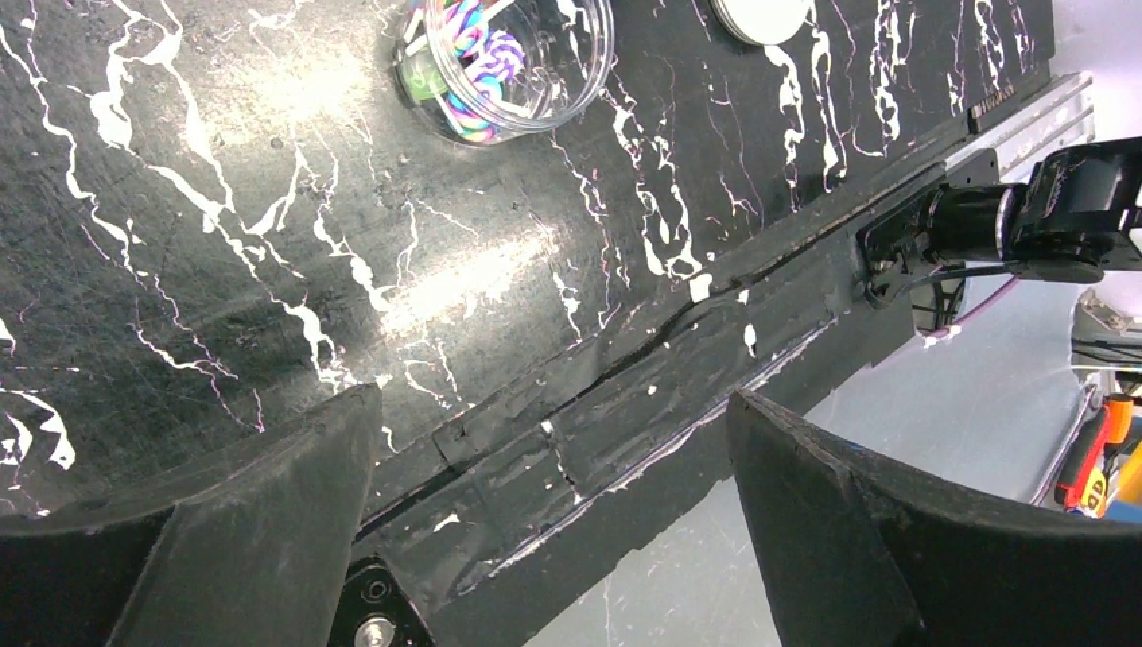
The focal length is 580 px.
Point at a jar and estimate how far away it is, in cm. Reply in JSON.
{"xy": [501, 59], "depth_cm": 28.1}
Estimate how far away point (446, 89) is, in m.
0.263
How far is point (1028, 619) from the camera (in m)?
0.056
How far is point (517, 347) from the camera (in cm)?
32.5
